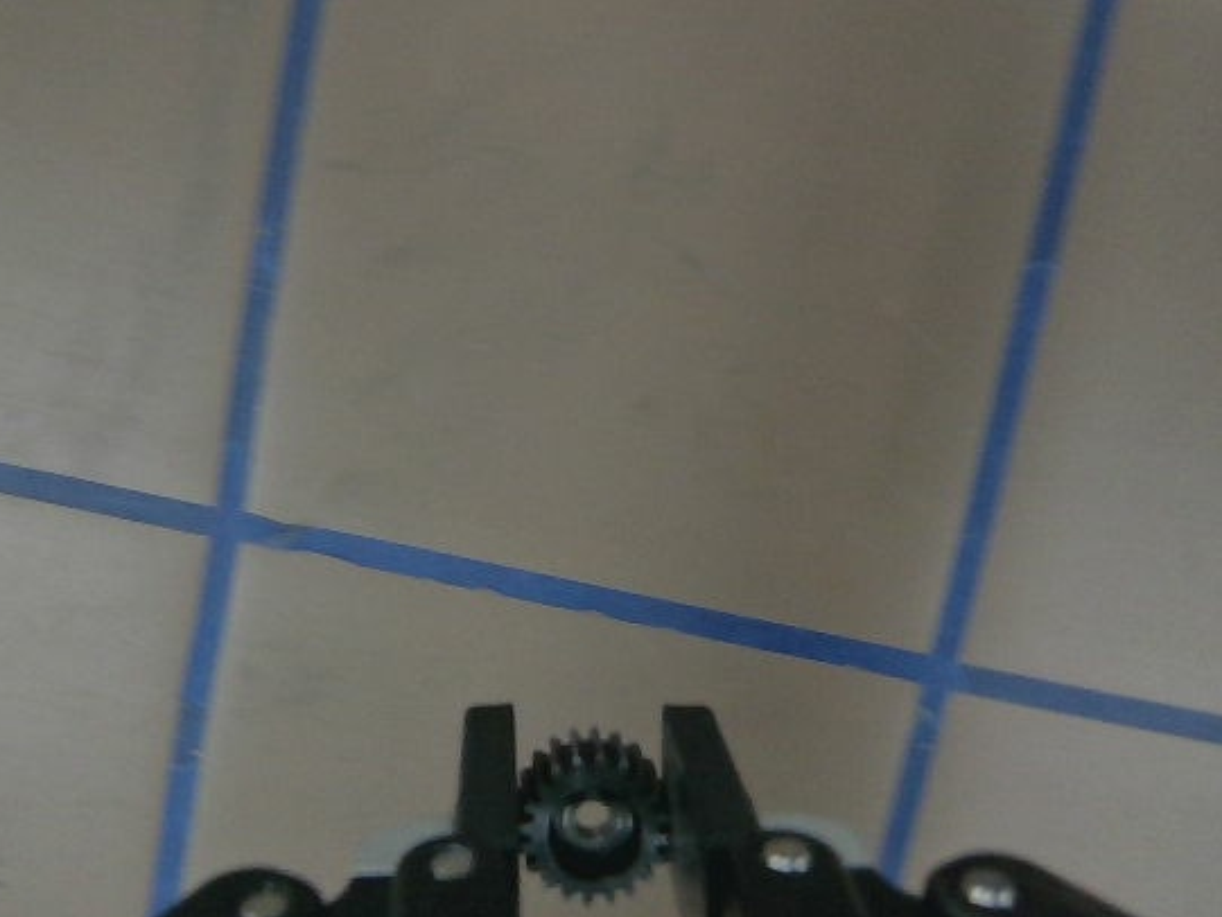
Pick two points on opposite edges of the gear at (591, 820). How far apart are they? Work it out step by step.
Actual size ≈ 2.1 cm
Edge pixels: (584, 738), (599, 893)
Size in pixels = √((599 − 584)² + (893 − 738)²) = 156 px
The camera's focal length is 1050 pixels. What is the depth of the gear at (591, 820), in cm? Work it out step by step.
Distance from the camera = focal length × actual size ÷ size in pixels = 1050 × 2.1 ÷ 156 = 14.1 cm
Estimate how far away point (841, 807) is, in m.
0.35
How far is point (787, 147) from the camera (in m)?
0.32
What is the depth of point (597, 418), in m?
0.34
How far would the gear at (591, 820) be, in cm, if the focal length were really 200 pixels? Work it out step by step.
Distance from the camera = focal length × actual size ÷ size in pixels = 200 × 2.1 ÷ 156 = 2.7 cm
